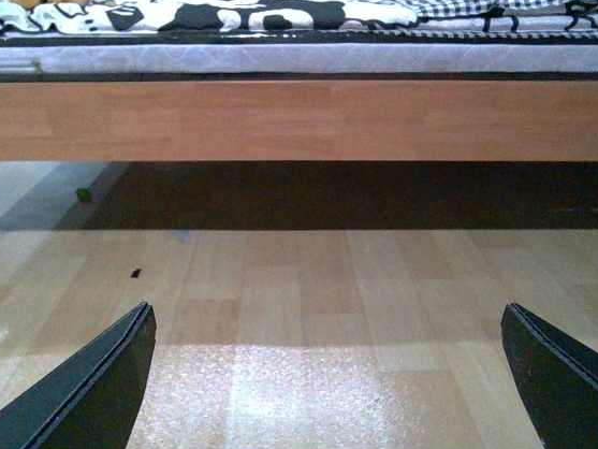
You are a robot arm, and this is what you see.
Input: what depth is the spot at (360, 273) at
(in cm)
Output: 100.1
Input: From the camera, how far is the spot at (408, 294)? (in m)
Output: 0.944
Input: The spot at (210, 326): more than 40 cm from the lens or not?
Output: Yes.
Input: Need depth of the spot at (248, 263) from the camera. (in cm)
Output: 102.5
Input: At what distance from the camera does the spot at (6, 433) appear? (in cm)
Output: 6.2
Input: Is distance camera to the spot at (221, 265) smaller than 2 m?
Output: Yes.
